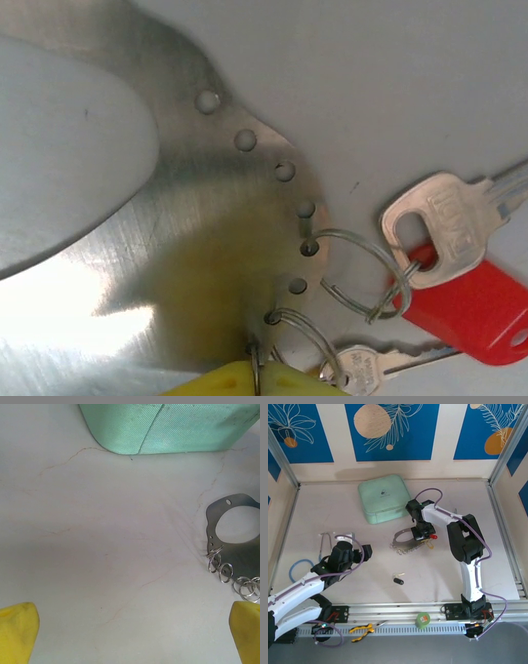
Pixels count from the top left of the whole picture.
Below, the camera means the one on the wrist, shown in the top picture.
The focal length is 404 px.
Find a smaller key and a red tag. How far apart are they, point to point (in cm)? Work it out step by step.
Smaller key: at (367, 367), depth ≈ 10.9 cm
Red tag: at (480, 304), depth ≈ 9.8 cm
Gap in the image plane ≈ 3.1 cm
Depth gap = 10.9 - 9.8 = 1.1 cm
Distance = √(gap in the image plane² + depth gap²) = √(3.1² + 1.1²) = 3.3 cm
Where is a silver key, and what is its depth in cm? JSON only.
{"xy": [438, 227], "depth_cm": 8.8}
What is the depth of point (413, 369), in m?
0.111
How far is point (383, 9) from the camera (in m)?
0.068
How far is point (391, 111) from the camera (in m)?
0.077
